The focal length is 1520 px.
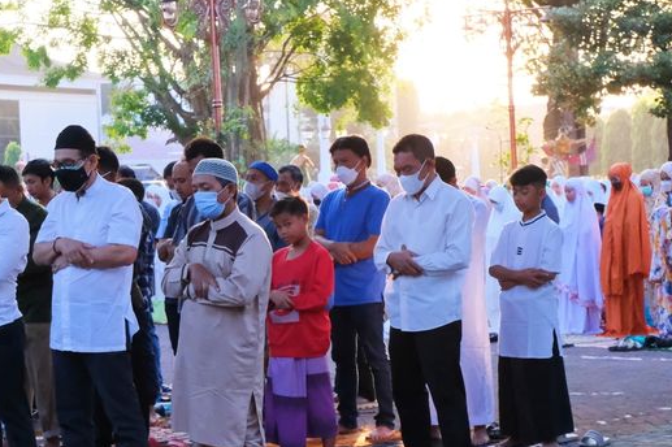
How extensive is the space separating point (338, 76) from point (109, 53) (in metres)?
5.36

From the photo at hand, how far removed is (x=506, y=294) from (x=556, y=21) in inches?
827

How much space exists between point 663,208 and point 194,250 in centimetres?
1089

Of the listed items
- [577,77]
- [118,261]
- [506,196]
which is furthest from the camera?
[577,77]

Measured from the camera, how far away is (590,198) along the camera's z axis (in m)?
19.3

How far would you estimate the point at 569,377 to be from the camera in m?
14.1

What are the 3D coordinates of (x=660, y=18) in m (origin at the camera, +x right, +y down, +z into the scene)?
(6.22, -3.91, 29.12)

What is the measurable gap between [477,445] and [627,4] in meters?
21.2

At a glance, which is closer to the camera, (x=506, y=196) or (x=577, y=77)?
(x=506, y=196)

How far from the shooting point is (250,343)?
24.4 ft

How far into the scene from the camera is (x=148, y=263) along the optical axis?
36.2 feet

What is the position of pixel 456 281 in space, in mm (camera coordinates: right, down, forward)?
(695, 332, 8709)

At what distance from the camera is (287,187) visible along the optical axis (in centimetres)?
1145

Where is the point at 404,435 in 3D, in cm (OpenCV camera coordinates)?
(41, 125, 890)

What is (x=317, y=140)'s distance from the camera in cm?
7692

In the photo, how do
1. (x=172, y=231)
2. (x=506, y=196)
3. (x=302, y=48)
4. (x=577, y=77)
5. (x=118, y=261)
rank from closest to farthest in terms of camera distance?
(x=118, y=261)
(x=172, y=231)
(x=506, y=196)
(x=577, y=77)
(x=302, y=48)

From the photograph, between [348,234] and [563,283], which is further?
[563,283]

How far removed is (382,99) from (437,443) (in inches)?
1137

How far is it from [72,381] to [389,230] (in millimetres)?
2116

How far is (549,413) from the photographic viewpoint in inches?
372

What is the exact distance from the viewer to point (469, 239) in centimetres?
863

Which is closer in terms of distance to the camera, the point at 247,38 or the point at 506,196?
the point at 506,196

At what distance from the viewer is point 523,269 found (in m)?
9.51
